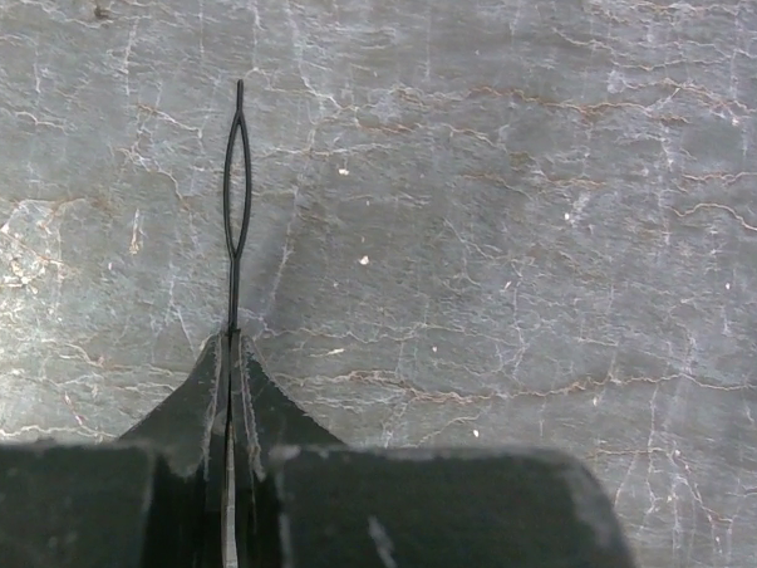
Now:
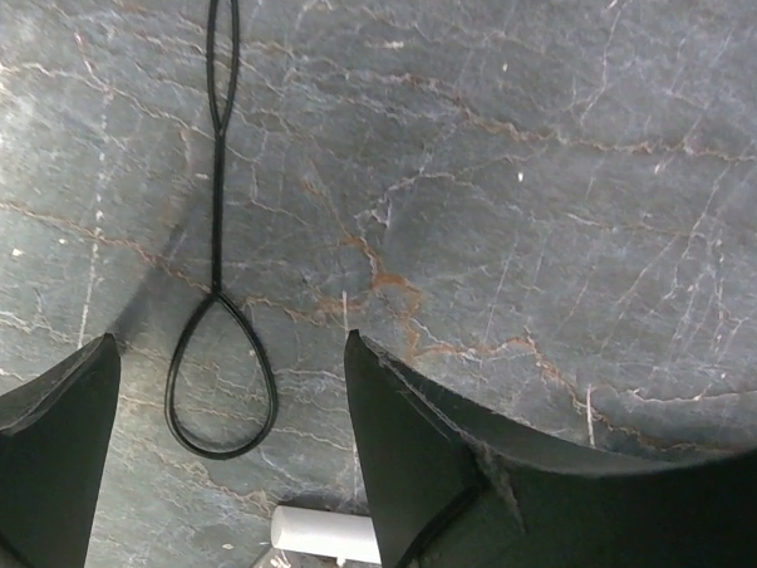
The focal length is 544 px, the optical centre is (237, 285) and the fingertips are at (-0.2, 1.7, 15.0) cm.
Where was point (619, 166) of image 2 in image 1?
[561, 406]
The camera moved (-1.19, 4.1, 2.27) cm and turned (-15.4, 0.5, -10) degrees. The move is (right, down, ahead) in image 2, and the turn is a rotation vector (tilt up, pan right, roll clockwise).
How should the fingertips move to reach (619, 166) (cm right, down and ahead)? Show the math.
Same point in image 1: (561, 406)
Lens distortion: small
Corrected for the turn = (561, 406) rotated by (15.4, -0.5, 10) degrees = (531, 310)
Disparity in y = 310 - 166 = 144 px
Pixels from centre = 310 - 285 = 25 px
Depth = (focal length * move down - pixels from centre * move ahead) / disparity = (544 * 4.1 - 25 * 2.27) / 144 = (2230.4 - 56.75) / 144 = 2173.65 / 144 = 15.1 cm
Right of the camera = (x - centre x) * depth / focal length = (619 - 237) * 15.1 / 544 = 10.6 cm
Down from the camera = (y - centre y) * depth / focal length = (166 - 285) * 15.1 / 544 = -3.3 cm
Offset = (right, down, depth) - fingertips = (10.6, -3.3, 15.1) - (-0.2, 1.7, 15.0) = (10.8, -5.0, 0.1) cm
If I closed now, would that point be between the fingertips? no
